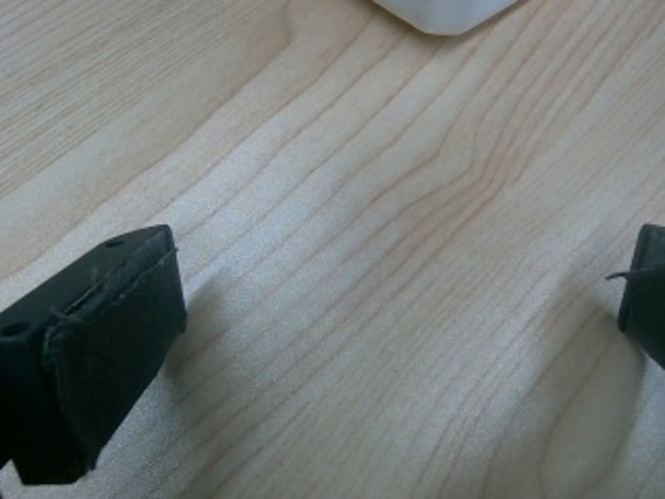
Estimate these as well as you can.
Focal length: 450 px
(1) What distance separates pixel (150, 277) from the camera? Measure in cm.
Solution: 7.7
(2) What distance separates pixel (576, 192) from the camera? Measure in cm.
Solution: 10.9
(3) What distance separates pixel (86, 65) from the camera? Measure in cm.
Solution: 13.2
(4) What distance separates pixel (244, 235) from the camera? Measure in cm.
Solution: 11.0
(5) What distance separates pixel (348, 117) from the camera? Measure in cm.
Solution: 12.1
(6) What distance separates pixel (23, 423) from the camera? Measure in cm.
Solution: 5.9
